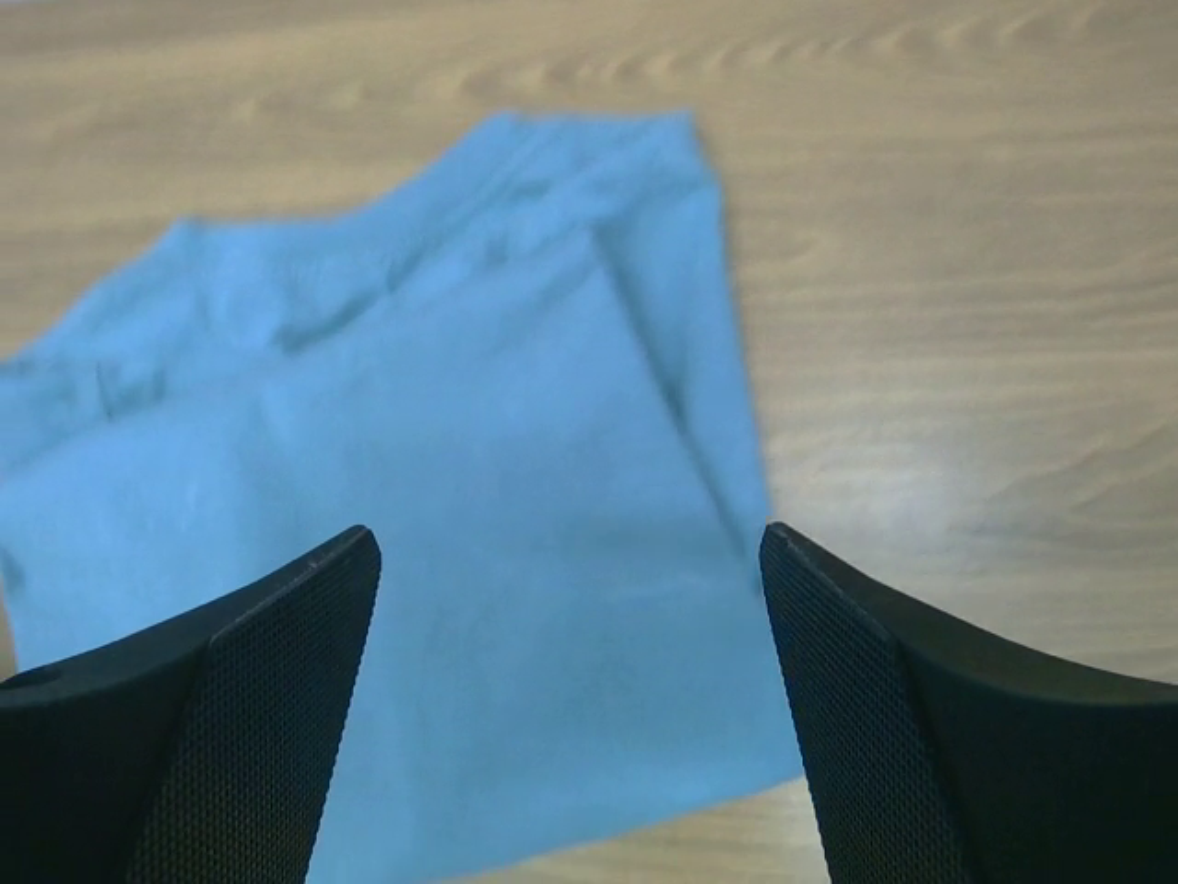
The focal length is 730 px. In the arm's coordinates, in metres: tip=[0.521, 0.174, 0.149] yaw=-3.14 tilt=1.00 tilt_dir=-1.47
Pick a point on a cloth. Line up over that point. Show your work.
Cloth: pixel (485, 367)
Spot straight below the gripper: (621, 537)
Error right in the image ≈ -0.046 m
Error up in the image ≈ 0.059 m
Image right, in the arm's axes = (cos(yaw), sin(yaw)) = (cos(-3.14), sin(-3.14)) = (-1.000, -0.002)
Image up, in the arm's axes = (-sin(yaw), cos(yaw)) = (0.002, -1.000)
Move = error right · image right + error up · image up = -0.046 · (-1.000, -0.002) + 0.059 · (0.002, -1.000) = (0.046, -0.059) m
New position = tip + move = (0.521, 0.174) + (0.046, -0.059) = (0.567, 0.115) m
Distance to move = √(0.046² + (-0.059)²) = 0.075 m
Lined up before moving (within 0.02 m)? 0.075 ≥ 0.02, so no
